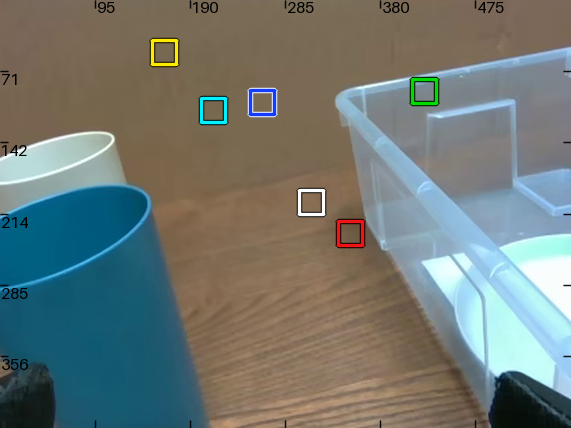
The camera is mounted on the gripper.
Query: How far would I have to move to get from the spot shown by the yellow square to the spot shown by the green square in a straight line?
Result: approx. 303 millimeters
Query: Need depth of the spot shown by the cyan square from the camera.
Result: approx. 572 millimeters
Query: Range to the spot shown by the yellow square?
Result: approx. 533 millimeters
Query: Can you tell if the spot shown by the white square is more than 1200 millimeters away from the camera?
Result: nope
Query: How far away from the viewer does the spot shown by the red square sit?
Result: approx. 470 millimeters
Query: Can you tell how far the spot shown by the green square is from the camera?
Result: approx. 442 millimeters
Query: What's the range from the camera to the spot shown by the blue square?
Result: approx. 577 millimeters
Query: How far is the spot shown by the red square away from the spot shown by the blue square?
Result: approx. 218 millimeters
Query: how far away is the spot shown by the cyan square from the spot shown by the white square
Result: approx. 172 millimeters
